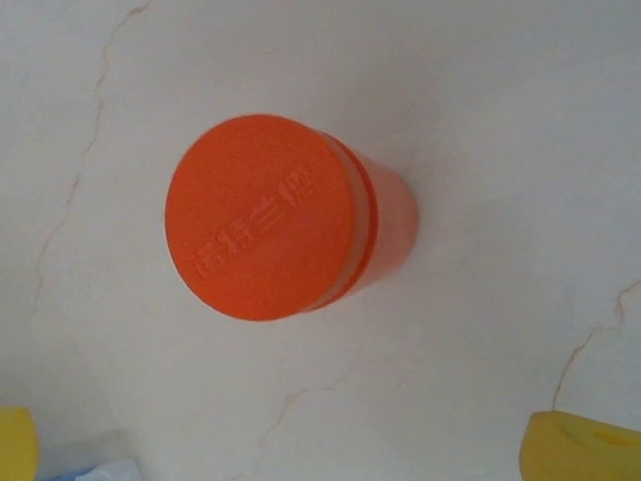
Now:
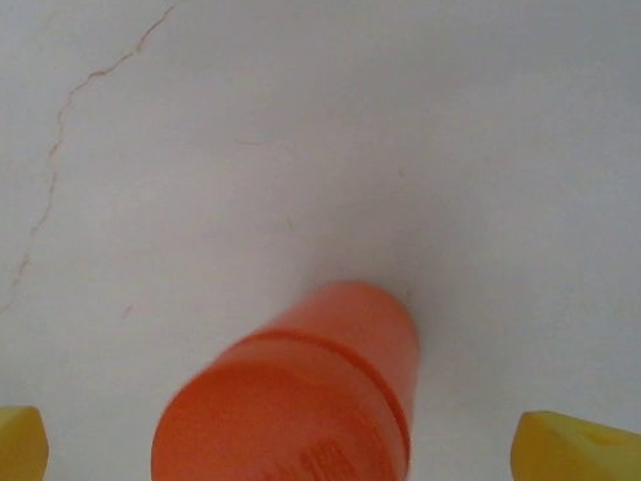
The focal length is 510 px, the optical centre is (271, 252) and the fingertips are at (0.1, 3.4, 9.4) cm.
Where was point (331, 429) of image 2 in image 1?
[301, 158]
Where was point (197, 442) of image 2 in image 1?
[200, 189]
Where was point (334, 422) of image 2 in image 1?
[303, 152]
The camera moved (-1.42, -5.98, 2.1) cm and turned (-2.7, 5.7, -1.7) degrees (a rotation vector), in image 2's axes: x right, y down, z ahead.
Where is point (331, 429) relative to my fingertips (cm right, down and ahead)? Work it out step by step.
Same point in image 1: (301, 158)
Lens distortion: small
With the camera's turn undone = (301, 158) rotated by (2.7, -5.7, 1.7) degrees = (253, 133)
Parallax in y = 133 - 429 = -296 px
Pixels from centre = 133 - 252 = -119 px
Depth = (focal length * move down - pixels from centre * move ahead) / parallax = (510 * (-5.98) - (-119) * 2.1) / (-296) = (-3049.8 - (-249.9)) / (-296) = -2799.9 / (-296) = 9.5 cm
Right of the camera = (x - centre x) * depth / focal length = (331 - 271) * 9.5 / 510 = 1.1 cm
Down from the camera = (y - centre y) * depth / focal length = (429 - 252) * 9.5 / 510 = 3.3 cm
Offset = (right, down, depth) - fingertips = (1.1, 3.3, 9.5) - (0.1, 3.4, 9.4) = (1.0, -0.1, 0.1) cm
Between the fingers? yes
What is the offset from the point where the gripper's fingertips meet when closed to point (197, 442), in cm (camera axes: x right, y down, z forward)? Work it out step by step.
Same point in image 1: (200, 189)
Lens distortion: small
With the camera's turn undone = (200, 189) rotated by (2.7, -5.7, 1.7) degrees = (149, 160)
Parallax in y = 160 - 442 = -282 px
Pixels from centre = 160 - 252 = -92 px
Depth = (focal length * move down - pixels from centre * move ahead) / parallax = (510 * (-5.98) - (-92) * 2.1) / (-282) = (-3049.8 - (-193.2)) / (-282) = -2856.6 / (-282) = 10.1 cm
Right of the camera = (x - centre x) * depth / focal length = (197 - 271) * 10.1 / 510 = -1.5 cm
Down from the camera = (y - centre y) * depth / focal length = (442 - 252) * 10.1 / 510 = 3.8 cm
Offset = (right, down, depth) - fingertips = (-1.5, 3.8, 10.1) - (0.1, 3.4, 9.4) = (-1.6, 0.4, 0.7) cm
Between the fingers? yes
